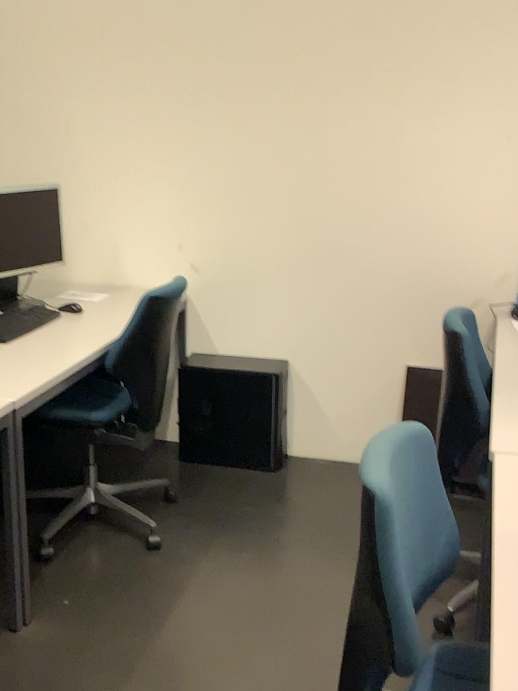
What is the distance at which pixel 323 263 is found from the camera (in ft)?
12.5

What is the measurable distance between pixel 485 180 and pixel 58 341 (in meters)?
1.80

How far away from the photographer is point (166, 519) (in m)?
3.36

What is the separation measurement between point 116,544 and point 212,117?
5.96 ft

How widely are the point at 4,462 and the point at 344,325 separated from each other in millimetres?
1787

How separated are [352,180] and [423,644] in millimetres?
2402

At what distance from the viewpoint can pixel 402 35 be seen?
3.49m

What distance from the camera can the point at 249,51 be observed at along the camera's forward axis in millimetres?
3644

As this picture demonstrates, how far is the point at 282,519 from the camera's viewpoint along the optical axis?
11.1 ft

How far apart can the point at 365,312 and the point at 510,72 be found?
43.0 inches

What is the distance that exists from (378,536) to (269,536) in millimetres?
1683

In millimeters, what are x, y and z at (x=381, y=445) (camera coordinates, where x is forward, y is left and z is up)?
(1667, -230, -188)

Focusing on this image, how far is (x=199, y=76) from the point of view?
372 centimetres

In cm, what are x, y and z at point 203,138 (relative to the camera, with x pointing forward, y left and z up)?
(378, 24, 89)

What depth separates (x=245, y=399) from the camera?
146 inches

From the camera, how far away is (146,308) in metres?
3.04

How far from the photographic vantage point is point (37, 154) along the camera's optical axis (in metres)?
3.98

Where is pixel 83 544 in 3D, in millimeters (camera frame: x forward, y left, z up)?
(3142, 634, -721)
